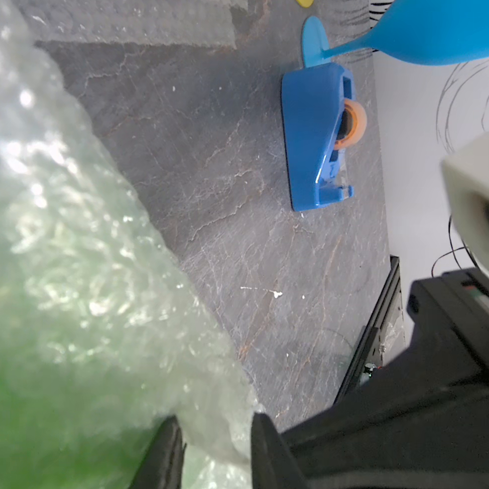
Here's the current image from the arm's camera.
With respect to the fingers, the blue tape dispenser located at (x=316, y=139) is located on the right.
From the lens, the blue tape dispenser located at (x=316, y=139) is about 0.291 metres away.
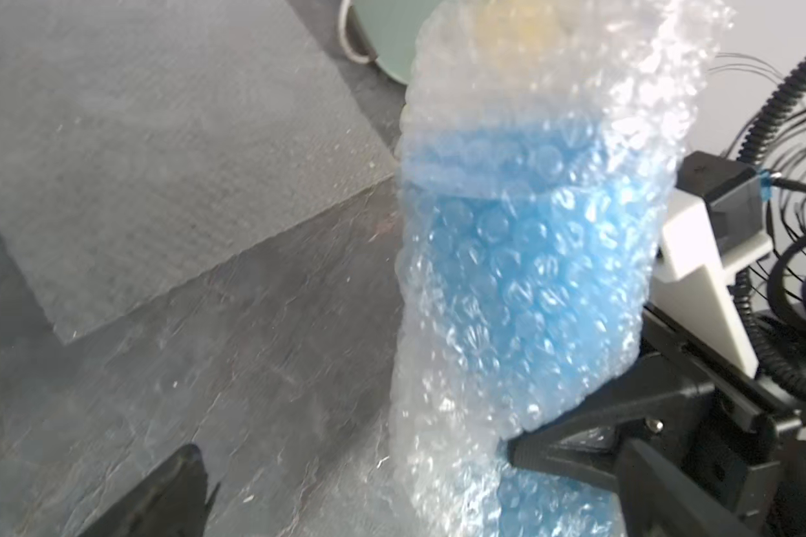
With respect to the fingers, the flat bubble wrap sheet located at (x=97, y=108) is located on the left.
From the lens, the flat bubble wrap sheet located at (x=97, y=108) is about 0.290 metres away.
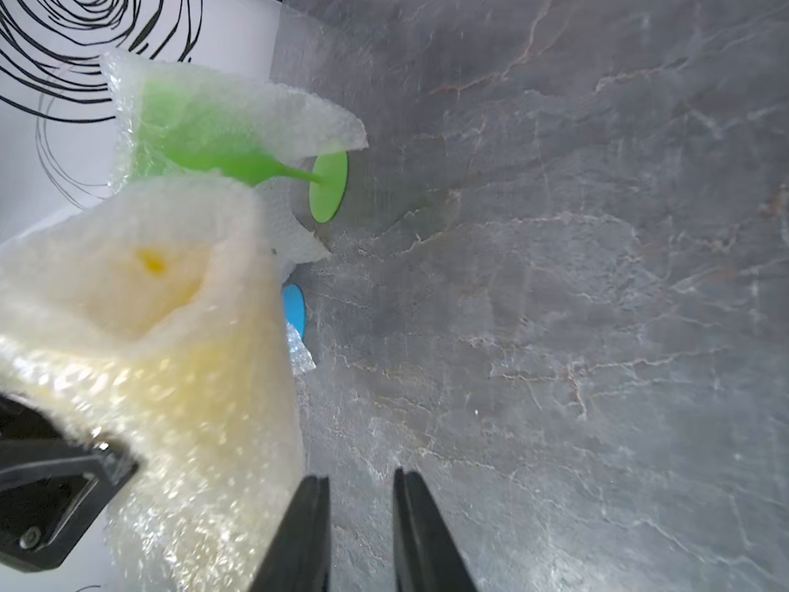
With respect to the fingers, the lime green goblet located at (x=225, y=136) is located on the left.
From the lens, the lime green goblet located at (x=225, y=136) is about 0.317 metres away.
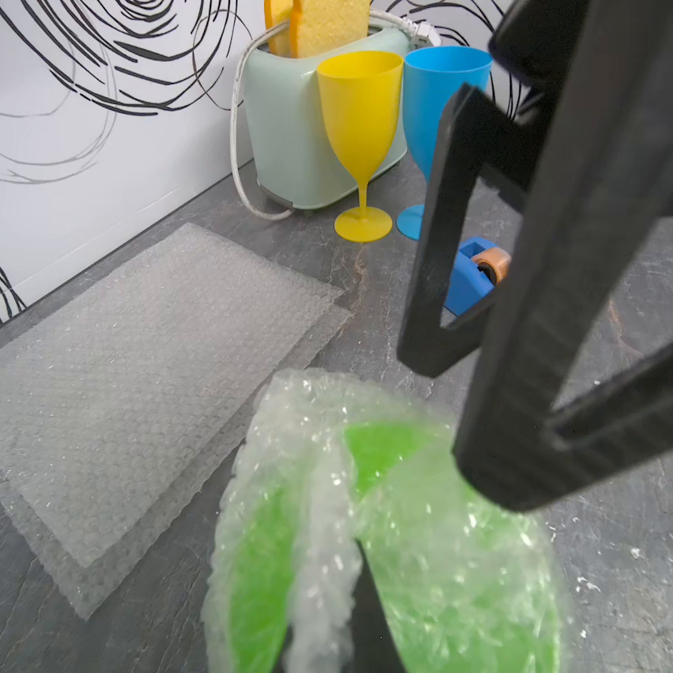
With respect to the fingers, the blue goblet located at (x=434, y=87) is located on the right.
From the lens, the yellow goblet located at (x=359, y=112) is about 0.366 metres away.
